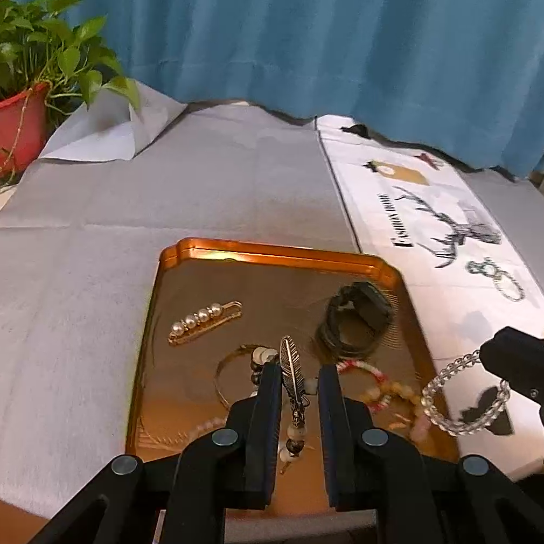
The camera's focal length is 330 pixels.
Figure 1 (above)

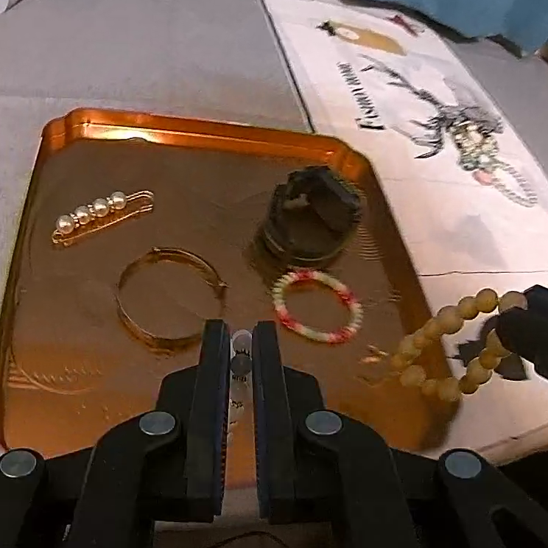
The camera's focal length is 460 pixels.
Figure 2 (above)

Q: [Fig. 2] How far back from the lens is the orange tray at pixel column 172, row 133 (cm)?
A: It's 34.3 centimetres away.
